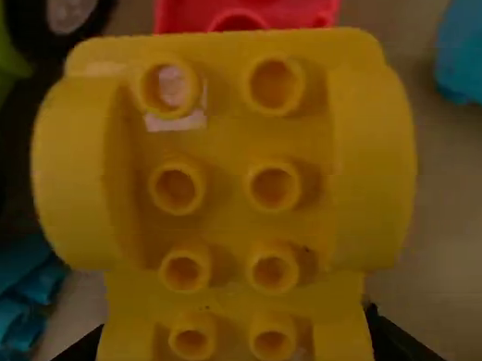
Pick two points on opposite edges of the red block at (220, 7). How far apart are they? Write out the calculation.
Real size ≈ 3.4 cm
Edge pixels: (154, 7), (339, 7)
Size in the image = 339 - 154 = 185 px
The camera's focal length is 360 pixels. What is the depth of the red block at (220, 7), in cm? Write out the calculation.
Distance = focal length × real size / size in the image = 360 × 3.4 / 185 = 6.6 cm
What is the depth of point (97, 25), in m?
0.077
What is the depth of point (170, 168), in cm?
5.6
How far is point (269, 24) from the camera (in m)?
0.066
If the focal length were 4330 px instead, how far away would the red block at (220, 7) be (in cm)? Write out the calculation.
Distance = focal length × real size / size in the image = 4330 × 3.4 / 185 = 79.6 cm
